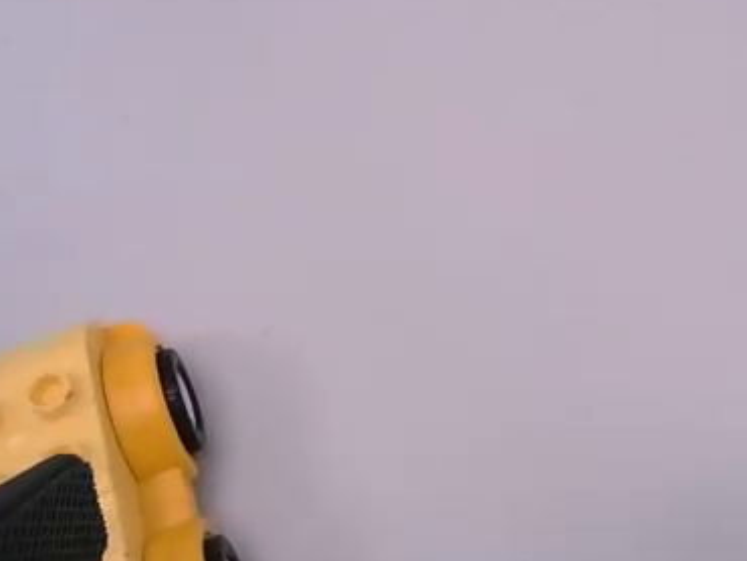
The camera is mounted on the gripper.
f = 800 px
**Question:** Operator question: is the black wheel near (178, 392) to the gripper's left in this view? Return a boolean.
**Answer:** True

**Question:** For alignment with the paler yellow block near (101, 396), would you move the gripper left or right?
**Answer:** Left.

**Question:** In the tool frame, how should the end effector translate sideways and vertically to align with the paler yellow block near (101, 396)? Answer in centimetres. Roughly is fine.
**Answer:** Left: 8 centimetres, down: 4 centimetres.

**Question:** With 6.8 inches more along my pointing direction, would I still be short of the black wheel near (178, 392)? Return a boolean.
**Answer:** False

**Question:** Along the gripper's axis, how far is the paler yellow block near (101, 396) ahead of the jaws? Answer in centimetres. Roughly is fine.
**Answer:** About 7 centimetres.

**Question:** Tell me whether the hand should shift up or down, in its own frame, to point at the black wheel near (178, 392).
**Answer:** Down.

